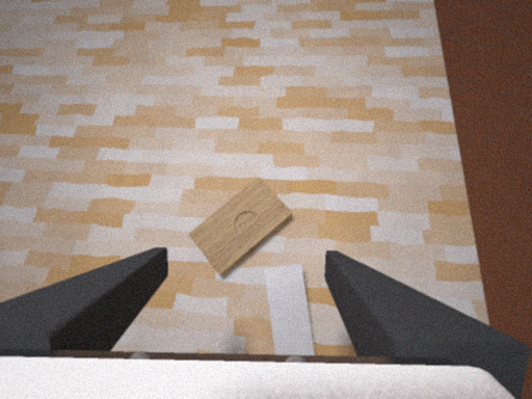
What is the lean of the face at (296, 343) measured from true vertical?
about 75°
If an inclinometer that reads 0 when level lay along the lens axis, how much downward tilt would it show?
about 71°
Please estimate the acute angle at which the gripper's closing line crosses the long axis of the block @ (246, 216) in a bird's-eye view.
about 41°
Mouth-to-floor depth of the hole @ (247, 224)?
about 5 mm
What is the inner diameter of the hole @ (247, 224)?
about 33 mm
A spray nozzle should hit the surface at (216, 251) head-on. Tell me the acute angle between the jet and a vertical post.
about 0°
